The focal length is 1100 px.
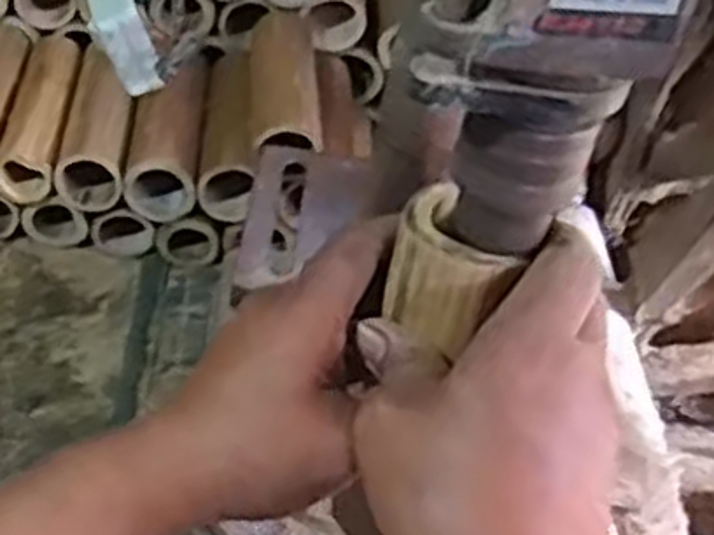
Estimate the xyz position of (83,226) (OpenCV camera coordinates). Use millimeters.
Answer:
(-215, -32, 850)

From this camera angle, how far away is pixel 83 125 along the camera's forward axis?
0.838 metres

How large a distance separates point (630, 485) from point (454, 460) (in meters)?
0.414

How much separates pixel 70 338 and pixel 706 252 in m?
0.438

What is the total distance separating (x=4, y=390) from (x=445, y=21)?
51.0 cm

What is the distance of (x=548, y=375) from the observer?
38.4 cm

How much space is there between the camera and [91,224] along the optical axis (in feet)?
2.790

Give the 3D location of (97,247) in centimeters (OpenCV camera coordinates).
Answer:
(-20.8, -1.6, 86.9)

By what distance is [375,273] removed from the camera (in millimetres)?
445

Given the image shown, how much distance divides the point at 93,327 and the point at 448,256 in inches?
17.96

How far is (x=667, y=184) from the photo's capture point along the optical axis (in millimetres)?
992

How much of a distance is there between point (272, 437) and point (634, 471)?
1.355ft

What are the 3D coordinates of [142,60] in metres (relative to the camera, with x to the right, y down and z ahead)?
(-0.098, -0.096, 0.501)

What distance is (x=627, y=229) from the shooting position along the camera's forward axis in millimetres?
1057

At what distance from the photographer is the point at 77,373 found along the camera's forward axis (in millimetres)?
769

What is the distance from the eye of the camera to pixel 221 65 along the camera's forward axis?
947 mm

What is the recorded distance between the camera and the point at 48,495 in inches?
15.41
